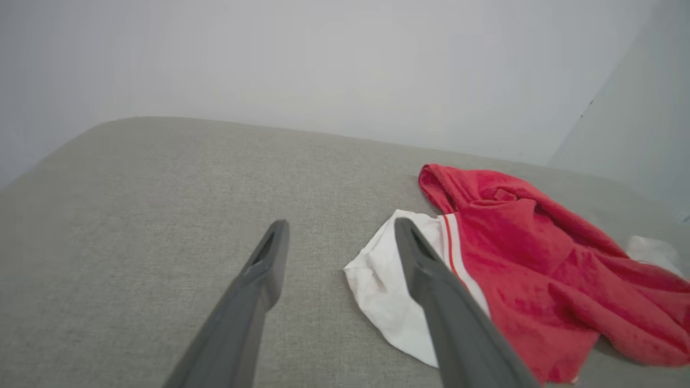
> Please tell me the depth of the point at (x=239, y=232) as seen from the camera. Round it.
Somewhere near 9 inches.
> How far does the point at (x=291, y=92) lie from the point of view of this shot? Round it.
I'd say 22 inches.
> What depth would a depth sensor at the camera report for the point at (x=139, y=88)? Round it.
20 inches from the camera.
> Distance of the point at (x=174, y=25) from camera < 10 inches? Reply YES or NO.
NO
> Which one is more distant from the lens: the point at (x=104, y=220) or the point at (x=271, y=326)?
The point at (x=104, y=220) is the farther one.
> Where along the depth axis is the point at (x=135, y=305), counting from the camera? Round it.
Roughly 7 inches.
